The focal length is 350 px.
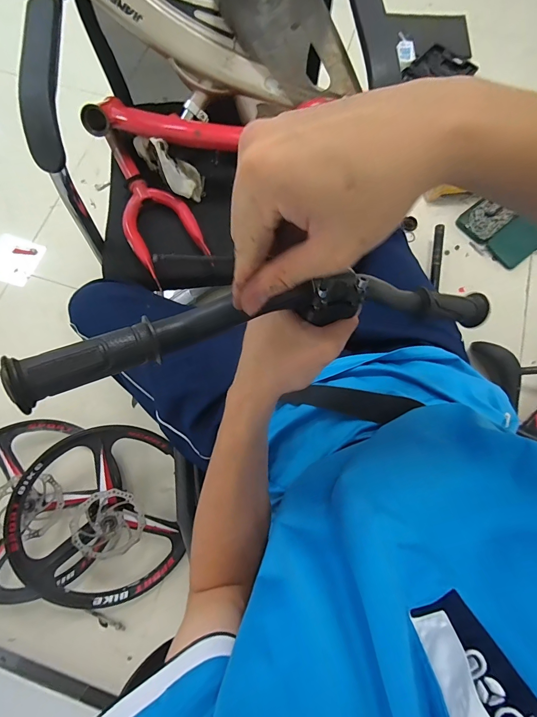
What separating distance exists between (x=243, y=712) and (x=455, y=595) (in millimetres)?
133

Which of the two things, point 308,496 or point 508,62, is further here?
point 508,62

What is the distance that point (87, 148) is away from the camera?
122.9 cm

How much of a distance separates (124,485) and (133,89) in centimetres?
139.3

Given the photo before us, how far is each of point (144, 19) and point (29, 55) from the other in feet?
0.65

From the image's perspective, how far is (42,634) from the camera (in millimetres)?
833

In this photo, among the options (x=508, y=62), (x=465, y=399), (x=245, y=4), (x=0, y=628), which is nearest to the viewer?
(x=465, y=399)

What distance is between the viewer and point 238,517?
308 millimetres

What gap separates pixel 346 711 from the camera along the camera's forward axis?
16.9 cm

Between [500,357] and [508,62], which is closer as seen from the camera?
[500,357]

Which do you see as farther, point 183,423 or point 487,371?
point 487,371

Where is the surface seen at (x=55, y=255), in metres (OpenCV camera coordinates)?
(-0.720, -0.346, 1.155)

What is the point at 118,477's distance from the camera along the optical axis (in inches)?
35.11

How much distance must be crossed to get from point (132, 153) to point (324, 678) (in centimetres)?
80.1

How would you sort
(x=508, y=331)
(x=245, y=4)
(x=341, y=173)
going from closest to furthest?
(x=341, y=173) < (x=245, y=4) < (x=508, y=331)

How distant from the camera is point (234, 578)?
31.8 centimetres

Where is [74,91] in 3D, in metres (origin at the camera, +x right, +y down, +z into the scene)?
(-0.635, -0.873, 1.120)

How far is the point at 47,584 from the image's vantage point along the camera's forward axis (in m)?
0.76

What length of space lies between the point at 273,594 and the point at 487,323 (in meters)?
1.20

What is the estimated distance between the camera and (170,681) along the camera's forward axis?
0.23 meters

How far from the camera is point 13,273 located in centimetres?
112.2

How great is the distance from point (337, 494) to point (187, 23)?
2.449 ft

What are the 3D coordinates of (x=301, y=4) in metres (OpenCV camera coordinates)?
(0.054, -0.570, 0.559)
